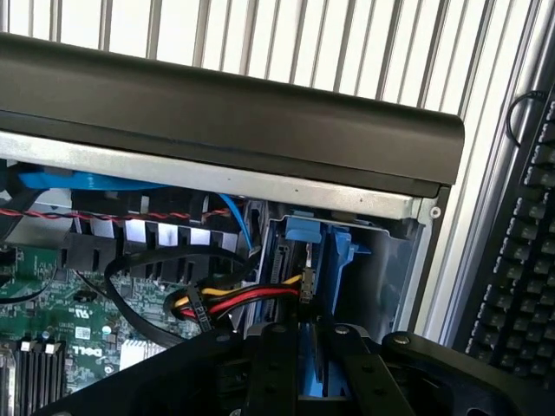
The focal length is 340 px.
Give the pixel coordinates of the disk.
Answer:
(319,390)

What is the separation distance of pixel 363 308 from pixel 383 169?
10.6 centimetres

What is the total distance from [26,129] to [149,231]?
95mm

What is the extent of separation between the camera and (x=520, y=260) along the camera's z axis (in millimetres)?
301

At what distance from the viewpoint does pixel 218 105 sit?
0.134m

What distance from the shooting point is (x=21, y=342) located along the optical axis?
0.292 m

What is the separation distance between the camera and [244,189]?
0.140 m

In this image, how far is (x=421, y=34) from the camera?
0.297 meters

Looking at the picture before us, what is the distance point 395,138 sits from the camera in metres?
0.140

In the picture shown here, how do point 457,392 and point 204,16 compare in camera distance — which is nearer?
point 457,392

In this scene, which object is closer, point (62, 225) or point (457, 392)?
point (457, 392)

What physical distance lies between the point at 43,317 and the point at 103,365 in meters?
0.069

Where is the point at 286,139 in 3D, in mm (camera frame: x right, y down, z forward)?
(4, -29, 137)

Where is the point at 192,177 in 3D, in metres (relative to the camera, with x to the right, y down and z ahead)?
(-0.034, -0.014, 0.139)

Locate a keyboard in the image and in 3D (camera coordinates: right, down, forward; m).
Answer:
(519, 260), at (0.217, 0.044, 0.301)

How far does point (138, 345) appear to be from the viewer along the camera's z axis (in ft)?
1.008

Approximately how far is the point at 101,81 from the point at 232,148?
56mm

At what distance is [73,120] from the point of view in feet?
0.430

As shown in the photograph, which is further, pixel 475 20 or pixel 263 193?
pixel 475 20
